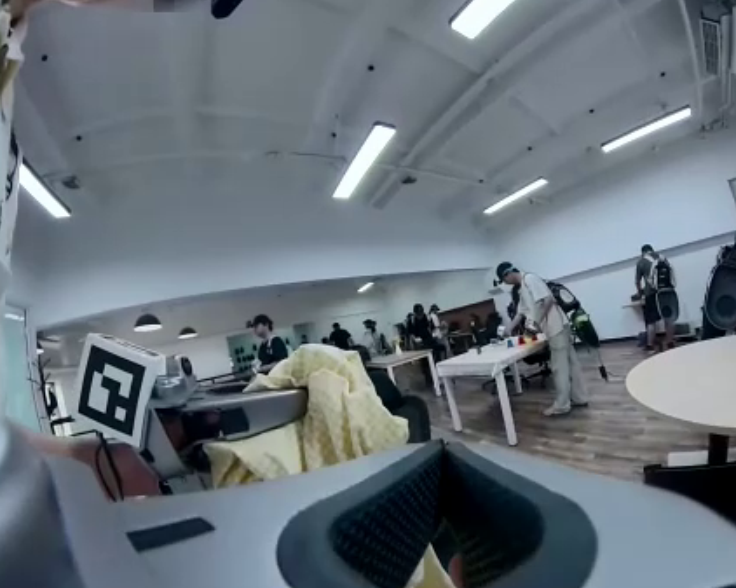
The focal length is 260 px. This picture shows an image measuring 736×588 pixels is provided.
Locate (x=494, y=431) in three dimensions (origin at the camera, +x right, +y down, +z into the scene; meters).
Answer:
(1.342, 1.556, 2.440)

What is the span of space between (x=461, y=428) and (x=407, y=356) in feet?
5.920

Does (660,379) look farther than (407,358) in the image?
No

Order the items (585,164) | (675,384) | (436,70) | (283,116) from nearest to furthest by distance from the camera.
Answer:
(675,384) → (436,70) → (283,116) → (585,164)

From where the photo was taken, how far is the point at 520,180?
4742mm

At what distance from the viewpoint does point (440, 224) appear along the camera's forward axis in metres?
6.000

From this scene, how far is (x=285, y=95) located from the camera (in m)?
2.811

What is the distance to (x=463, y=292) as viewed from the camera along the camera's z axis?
22.843 ft

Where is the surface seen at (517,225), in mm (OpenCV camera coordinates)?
(3736, -1829, 5870)

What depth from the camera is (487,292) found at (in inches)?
288.36

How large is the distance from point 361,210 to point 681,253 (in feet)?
21.024

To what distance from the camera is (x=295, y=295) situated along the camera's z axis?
6.299 m

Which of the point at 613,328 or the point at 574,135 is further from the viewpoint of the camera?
the point at 613,328

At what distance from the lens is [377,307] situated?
642.3 centimetres

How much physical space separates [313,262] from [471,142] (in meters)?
3.375

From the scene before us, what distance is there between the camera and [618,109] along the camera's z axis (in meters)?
2.400

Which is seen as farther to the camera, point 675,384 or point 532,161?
point 532,161

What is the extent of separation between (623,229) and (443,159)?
154.86 inches

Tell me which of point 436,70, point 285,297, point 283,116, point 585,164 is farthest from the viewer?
point 285,297

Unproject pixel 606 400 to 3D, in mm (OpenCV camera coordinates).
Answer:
(2656, 1240, 2038)

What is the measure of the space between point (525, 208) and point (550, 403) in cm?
498.4

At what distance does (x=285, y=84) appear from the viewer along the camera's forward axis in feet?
8.727

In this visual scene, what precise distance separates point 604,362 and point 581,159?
4025mm
